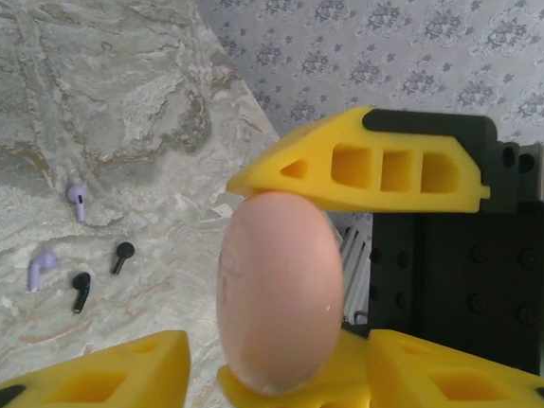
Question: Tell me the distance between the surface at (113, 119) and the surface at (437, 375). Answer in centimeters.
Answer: As the crow flies, the surface at (113, 119) to the surface at (437, 375) is 40.3 cm.

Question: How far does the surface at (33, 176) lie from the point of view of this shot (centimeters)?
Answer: The surface at (33, 176) is at a depth of 30.9 cm.

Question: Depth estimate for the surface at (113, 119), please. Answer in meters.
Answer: The surface at (113, 119) appears at a camera distance of 0.395 m.

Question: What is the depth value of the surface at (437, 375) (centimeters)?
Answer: The camera sees the surface at (437, 375) at a depth of 6.8 cm.

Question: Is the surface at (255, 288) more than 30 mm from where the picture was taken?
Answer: yes

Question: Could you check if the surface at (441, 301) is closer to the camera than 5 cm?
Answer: no

